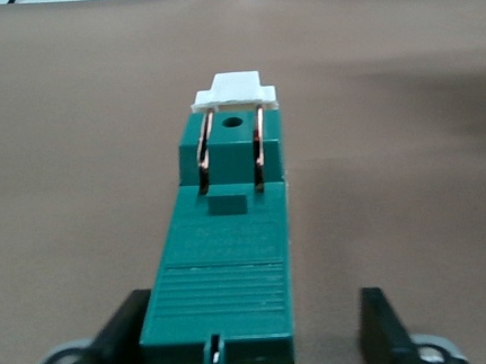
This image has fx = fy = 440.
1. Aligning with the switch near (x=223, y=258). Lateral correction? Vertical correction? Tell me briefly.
1.0 centimeters to the left and 2.7 centimeters up to line up with the switch near (x=223, y=258).
